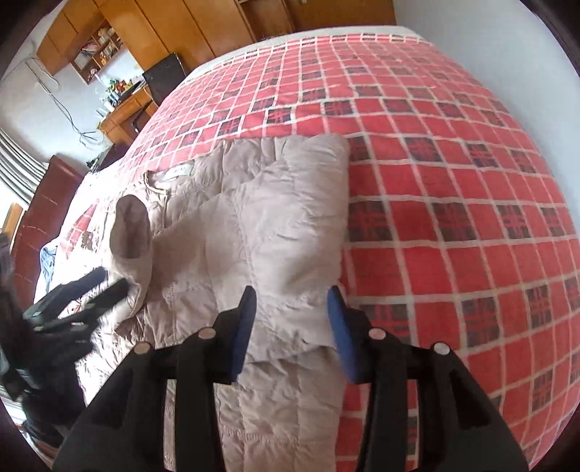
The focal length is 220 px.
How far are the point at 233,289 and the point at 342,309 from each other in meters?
0.130

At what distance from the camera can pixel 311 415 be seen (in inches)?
5.20

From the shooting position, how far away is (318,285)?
0.529 feet

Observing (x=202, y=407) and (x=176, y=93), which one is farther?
(x=176, y=93)

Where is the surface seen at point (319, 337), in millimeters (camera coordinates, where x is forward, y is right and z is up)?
(151, 21, -72)

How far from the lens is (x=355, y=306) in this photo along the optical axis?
0.174 m

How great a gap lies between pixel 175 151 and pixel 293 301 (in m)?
0.385

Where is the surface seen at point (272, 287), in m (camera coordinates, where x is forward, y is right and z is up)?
(0.172, -0.014, -0.038)

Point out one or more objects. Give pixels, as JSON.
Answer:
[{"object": "sleeve cuff", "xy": [131, 228]}]

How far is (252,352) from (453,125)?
37.9cm

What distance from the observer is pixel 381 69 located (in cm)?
33.2

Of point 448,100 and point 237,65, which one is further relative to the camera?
point 237,65

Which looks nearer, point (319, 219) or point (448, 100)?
point (319, 219)

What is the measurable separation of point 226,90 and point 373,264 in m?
0.524

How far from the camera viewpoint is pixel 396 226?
0.194m

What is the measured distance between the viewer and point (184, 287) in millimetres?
220

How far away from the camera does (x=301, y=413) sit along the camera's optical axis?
0.135 metres

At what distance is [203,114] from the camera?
0.414 m
